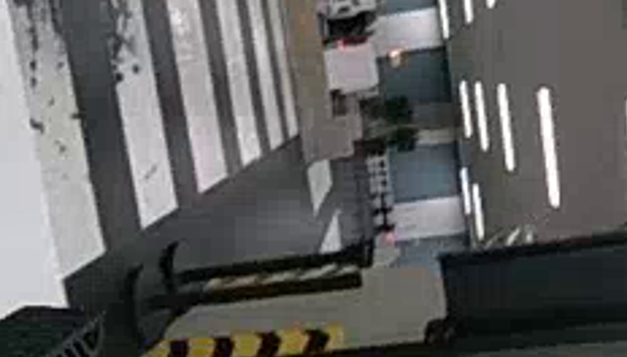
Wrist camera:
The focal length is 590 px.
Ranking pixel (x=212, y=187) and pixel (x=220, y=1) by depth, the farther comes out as pixel (x=220, y=1).
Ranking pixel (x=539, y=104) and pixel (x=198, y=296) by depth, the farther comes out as pixel (x=539, y=104).
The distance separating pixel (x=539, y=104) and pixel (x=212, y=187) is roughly 426 cm.
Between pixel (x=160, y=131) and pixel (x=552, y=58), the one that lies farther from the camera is pixel (x=552, y=58).
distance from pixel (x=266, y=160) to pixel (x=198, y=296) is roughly 255 cm
